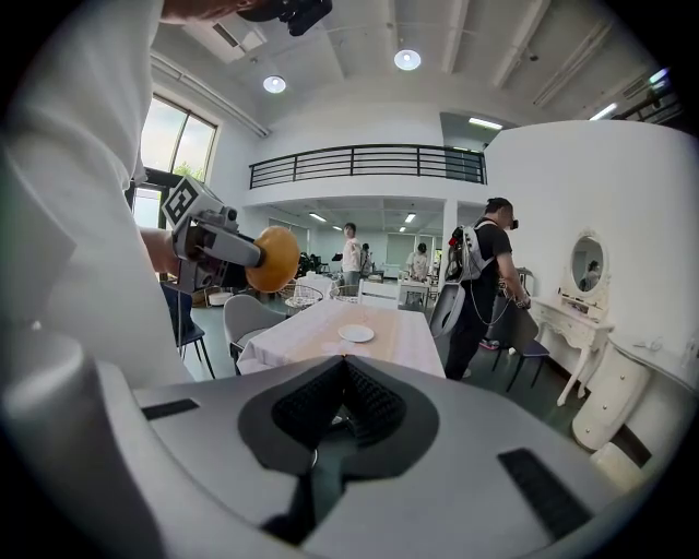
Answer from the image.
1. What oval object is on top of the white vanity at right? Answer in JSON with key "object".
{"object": "mirror"}
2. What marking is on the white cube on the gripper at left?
It has a black-and-white square marker, like a fiducial tag.
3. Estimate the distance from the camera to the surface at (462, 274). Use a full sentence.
From where the picture was taken, the surface at (462, 274) is about 102cm away.
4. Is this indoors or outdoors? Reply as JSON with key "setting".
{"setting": "indoors"}
